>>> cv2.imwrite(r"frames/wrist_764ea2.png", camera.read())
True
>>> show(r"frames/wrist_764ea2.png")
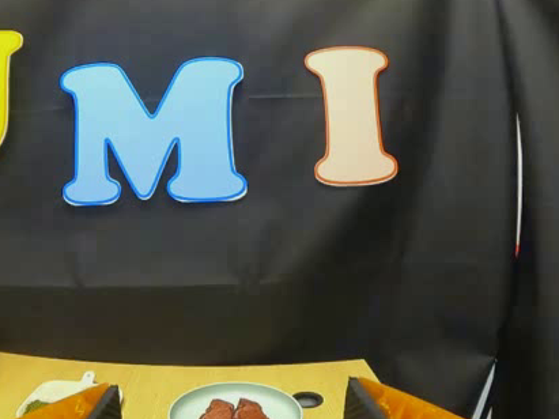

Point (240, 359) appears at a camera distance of 81.2 centimetres.
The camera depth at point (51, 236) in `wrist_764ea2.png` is 75.9 centimetres.
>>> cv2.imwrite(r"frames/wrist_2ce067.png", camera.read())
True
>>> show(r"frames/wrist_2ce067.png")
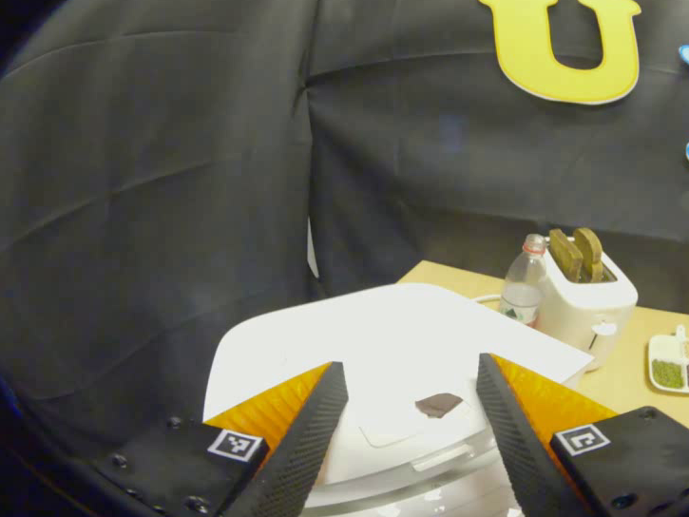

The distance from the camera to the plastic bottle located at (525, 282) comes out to 38.6 centimetres.
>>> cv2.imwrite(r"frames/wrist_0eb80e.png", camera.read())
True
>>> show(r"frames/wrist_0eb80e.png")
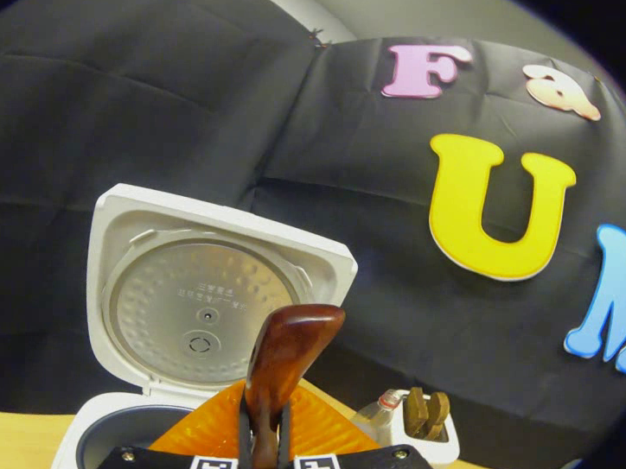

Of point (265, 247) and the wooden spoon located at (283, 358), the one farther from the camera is point (265, 247).
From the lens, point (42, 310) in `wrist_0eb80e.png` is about 51.9 centimetres away.
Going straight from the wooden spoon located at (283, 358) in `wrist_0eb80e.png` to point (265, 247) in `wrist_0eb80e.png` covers 16.1 centimetres.
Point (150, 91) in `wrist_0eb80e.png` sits 68.1 centimetres from the camera.
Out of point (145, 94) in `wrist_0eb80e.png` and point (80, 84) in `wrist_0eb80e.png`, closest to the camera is point (80, 84) in `wrist_0eb80e.png`.
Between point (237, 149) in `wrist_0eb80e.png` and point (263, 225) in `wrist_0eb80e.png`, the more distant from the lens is point (237, 149) in `wrist_0eb80e.png`.
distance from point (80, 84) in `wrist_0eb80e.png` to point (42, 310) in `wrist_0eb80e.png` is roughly 81.6 centimetres
